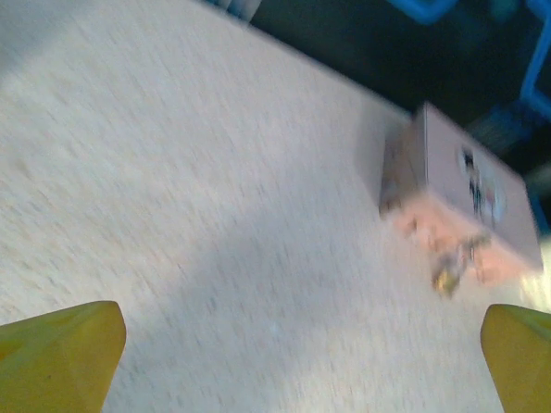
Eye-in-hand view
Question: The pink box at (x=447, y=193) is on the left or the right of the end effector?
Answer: Right

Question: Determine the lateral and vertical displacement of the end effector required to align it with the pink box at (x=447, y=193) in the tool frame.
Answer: Right 18.7 cm, down 14.0 cm

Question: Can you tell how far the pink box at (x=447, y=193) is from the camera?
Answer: 46.1 cm

